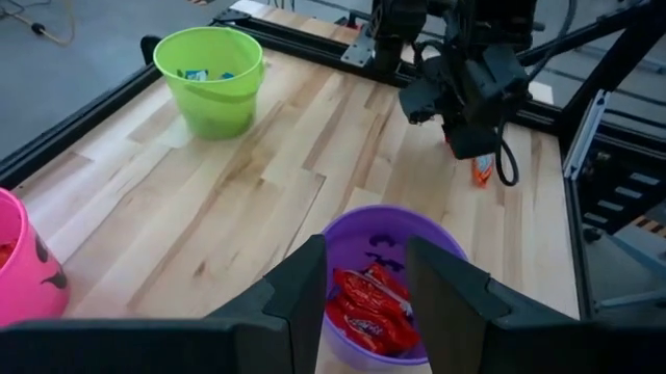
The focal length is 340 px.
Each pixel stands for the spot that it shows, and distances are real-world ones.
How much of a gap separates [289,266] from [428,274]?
1.36 inches

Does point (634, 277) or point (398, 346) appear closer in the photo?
point (398, 346)

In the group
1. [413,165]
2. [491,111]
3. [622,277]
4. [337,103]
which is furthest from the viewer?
[622,277]

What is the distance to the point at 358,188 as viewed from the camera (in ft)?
1.630

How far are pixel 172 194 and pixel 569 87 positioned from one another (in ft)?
9.258

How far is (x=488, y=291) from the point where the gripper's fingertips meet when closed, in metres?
0.046

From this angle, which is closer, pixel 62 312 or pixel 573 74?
pixel 62 312

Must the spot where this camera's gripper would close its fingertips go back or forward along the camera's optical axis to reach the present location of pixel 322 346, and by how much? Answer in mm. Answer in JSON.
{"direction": "forward", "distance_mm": 244}

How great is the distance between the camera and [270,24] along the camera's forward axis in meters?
0.739

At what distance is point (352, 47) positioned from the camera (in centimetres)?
70.3

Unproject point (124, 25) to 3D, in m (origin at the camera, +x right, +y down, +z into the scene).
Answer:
(-1.434, -1.118, 2.262)

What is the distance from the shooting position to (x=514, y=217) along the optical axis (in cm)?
49.4

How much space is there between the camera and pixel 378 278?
36.5cm

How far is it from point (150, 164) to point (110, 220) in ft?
0.323

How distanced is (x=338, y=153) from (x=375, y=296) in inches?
10.09

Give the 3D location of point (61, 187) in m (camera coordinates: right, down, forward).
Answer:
(-0.360, -0.003, 0.438)

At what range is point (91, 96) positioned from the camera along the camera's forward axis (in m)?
1.787

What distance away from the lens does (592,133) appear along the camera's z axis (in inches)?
22.05

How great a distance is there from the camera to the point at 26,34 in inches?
81.09

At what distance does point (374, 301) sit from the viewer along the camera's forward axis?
34.5 cm

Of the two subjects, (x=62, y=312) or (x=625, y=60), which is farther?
(x=625, y=60)

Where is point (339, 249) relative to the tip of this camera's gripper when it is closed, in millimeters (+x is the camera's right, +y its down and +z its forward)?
(-6, 43, 242)

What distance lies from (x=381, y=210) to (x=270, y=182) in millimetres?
206

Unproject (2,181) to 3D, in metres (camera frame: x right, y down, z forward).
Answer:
(-0.414, -0.011, 0.415)

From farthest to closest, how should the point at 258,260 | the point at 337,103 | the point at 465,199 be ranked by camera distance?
the point at 337,103 → the point at 465,199 → the point at 258,260

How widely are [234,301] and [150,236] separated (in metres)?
0.404

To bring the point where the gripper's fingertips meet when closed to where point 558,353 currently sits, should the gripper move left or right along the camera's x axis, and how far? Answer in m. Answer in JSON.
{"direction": "right", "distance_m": 0.018}
